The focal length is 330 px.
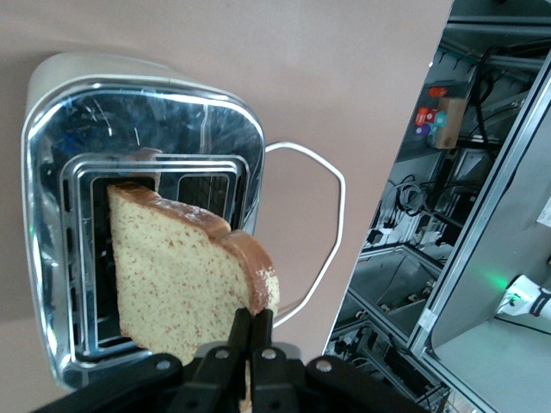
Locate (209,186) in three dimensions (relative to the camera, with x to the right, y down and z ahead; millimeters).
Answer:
(-49, -16, 243)

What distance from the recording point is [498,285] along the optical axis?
1.41 m

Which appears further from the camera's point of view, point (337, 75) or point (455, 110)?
point (455, 110)

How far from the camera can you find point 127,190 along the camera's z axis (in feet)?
0.66

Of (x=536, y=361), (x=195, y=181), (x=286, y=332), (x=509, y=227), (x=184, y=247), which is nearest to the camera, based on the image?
(x=184, y=247)

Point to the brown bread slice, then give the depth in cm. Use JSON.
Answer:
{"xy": [176, 285], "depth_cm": 18.8}

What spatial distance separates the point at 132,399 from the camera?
0.312 feet

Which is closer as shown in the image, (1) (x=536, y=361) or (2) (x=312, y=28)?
(2) (x=312, y=28)

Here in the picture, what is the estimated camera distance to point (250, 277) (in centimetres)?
14.9

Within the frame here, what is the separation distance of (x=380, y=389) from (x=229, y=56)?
0.38 meters

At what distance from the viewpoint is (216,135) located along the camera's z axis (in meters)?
0.22

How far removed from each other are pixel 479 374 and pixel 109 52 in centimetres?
152.7

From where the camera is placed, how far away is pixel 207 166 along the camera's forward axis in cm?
22.8

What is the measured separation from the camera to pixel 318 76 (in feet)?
1.51

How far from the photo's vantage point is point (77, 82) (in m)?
0.18

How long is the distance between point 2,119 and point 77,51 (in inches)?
3.60

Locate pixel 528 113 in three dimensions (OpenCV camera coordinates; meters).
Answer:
(0.707, -0.268, 0.931)

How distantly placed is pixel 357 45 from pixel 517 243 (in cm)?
123.3
